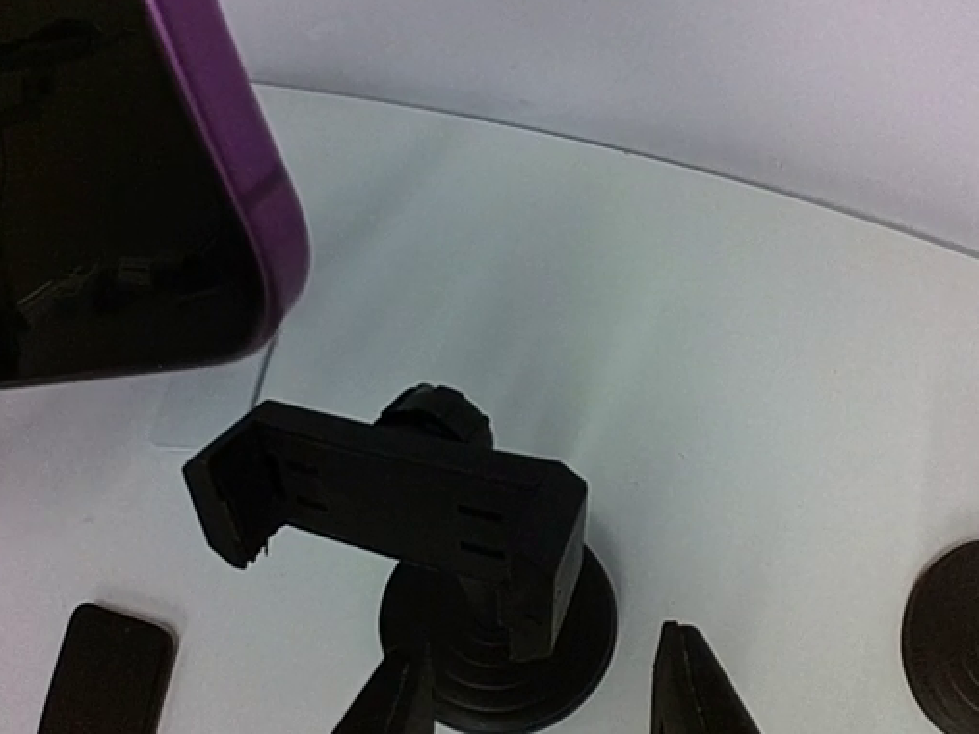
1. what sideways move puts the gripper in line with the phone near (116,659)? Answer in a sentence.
My estimate is 21.5 cm to the left.
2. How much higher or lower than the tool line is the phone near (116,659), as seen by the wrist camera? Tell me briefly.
Roughly 18.8 cm down.
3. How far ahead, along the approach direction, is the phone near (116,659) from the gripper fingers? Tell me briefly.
11.5 cm.
